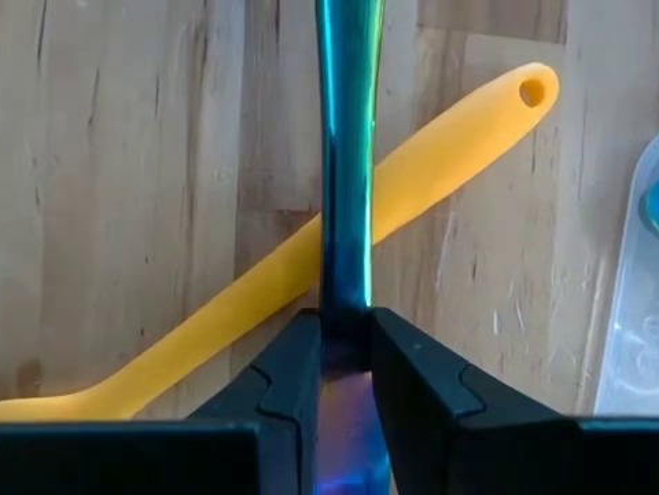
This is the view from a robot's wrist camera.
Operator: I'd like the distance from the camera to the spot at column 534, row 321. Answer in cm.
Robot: ~11.1 centimeters
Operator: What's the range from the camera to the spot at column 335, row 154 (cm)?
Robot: ~8.9 centimeters
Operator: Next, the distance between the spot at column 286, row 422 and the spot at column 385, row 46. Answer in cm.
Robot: ~7.8 centimeters
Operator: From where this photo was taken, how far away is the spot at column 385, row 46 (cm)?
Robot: ~9.6 centimeters
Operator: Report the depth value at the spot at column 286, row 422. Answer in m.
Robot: ~0.057 meters
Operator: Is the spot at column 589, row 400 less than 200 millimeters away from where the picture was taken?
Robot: yes
